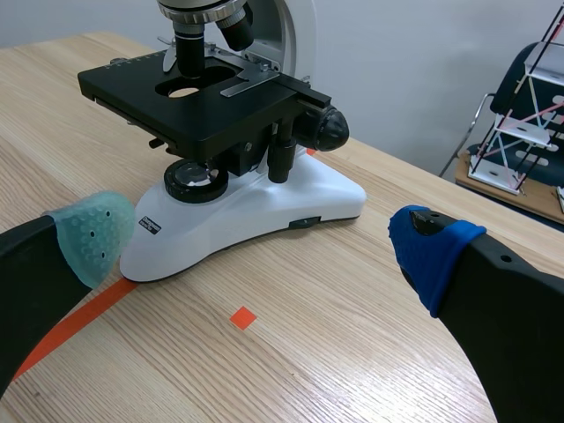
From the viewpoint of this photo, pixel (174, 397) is 281 millimetres away.
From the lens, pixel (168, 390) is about 284 millimetres away.
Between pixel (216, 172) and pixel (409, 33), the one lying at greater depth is pixel (409, 33).
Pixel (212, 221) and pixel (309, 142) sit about 125 millimetres from each other.
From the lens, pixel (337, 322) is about 352 millimetres away.
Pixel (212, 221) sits 346 millimetres from the camera.
